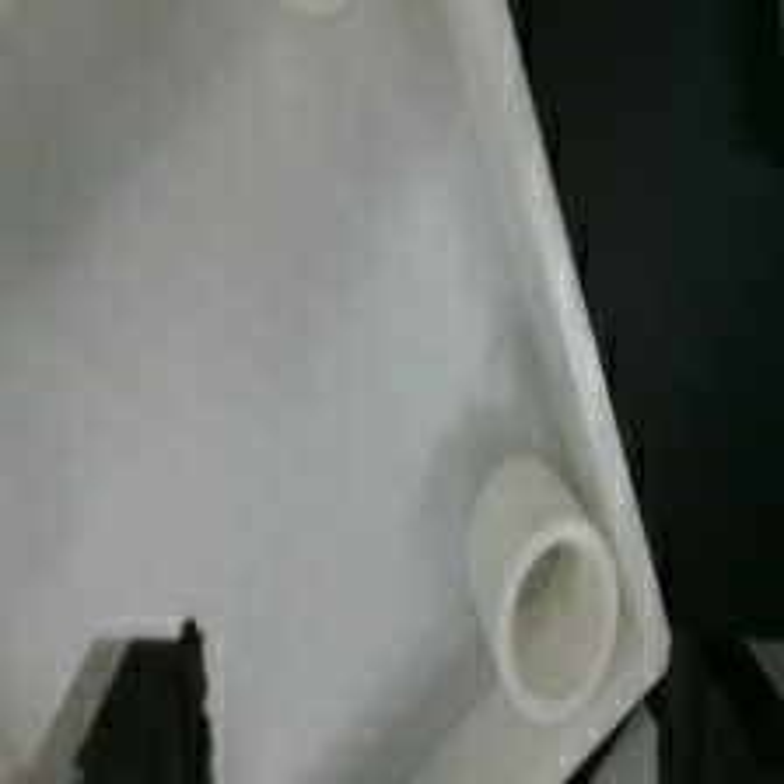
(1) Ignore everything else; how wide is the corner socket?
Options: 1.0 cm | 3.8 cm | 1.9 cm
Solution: 3.8 cm
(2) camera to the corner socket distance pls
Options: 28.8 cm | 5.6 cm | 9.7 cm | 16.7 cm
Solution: 16.7 cm
